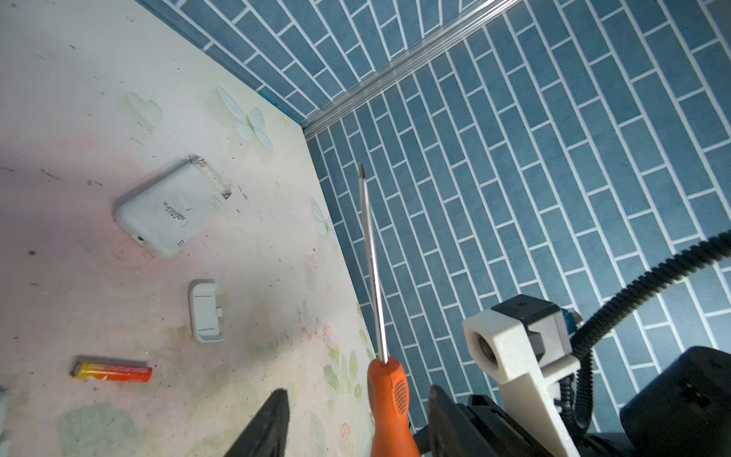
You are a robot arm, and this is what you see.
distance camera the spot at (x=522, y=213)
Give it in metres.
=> 0.539 metres.
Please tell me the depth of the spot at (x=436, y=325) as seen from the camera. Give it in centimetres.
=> 61.3 centimetres.
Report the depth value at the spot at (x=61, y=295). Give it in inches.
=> 7.0 inches.
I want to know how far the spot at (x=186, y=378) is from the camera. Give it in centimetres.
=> 22.9 centimetres.
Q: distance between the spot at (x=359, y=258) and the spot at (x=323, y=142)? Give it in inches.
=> 12.7 inches.
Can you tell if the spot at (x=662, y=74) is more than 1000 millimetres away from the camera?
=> No.
